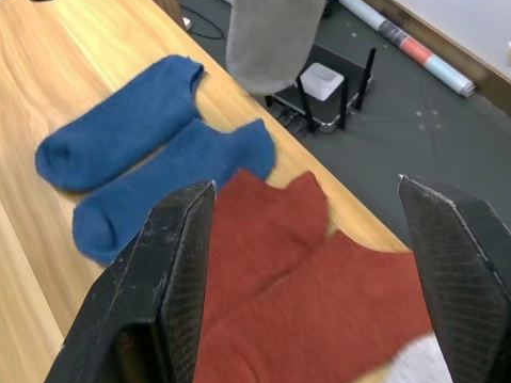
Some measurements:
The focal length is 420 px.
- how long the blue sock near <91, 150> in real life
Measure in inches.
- 7 inches
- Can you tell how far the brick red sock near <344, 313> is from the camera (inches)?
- 11 inches
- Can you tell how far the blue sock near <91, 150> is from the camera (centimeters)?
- 38 centimeters
